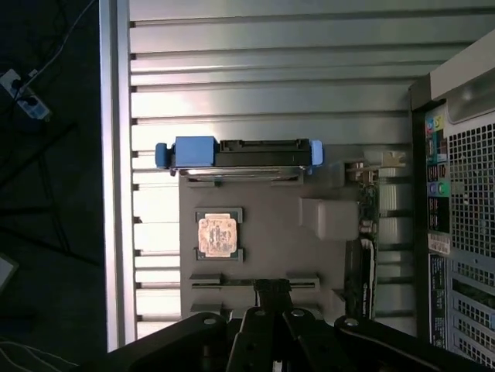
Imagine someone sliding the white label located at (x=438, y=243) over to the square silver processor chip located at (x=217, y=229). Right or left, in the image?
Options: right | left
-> left
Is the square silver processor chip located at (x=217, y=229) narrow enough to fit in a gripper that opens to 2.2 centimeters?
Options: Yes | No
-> No
